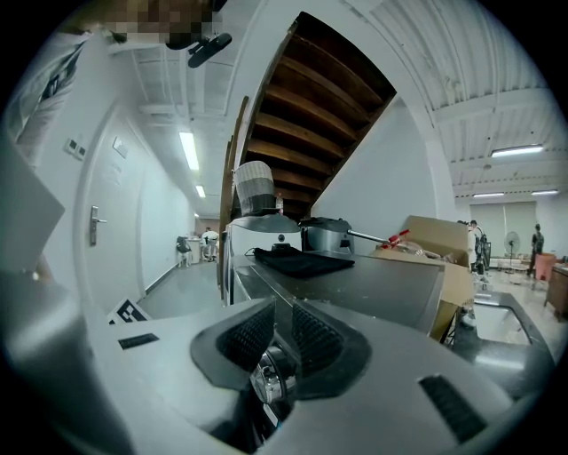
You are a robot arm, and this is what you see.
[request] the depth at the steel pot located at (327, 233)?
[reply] Approximately 1.25 m
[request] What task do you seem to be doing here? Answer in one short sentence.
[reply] No clear task is under way, as your gripper is just facing a counter with a few items on it and holds nothing visible.
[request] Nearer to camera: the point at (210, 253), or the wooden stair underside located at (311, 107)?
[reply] The wooden stair underside located at (311, 107)
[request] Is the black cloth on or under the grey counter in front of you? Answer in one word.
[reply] On
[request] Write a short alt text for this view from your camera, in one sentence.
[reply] Fisheye view past a gripper of a counter with a pot and a cardboard box, below a brown wooden staircase in a white-walled room.
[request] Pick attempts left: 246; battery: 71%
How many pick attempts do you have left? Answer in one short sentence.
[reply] I have 246 pick attempts left.
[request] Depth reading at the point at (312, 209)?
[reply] Approximately 2.19 m
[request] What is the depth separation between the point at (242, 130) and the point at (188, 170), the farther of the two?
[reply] Approximately 1.52 m
